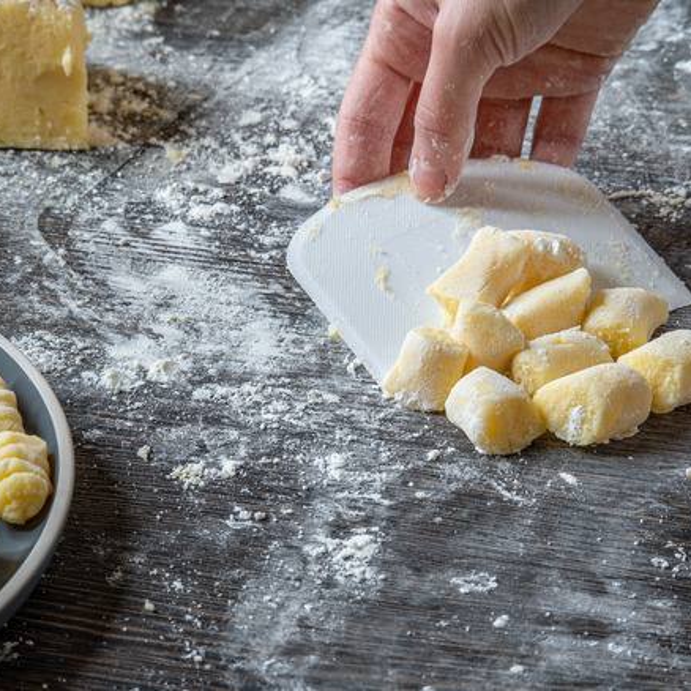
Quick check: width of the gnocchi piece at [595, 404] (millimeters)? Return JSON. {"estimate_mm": 22}
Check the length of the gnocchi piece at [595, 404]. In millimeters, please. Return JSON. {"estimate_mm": 33}
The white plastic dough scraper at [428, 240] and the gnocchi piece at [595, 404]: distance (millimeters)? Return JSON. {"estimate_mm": 101}
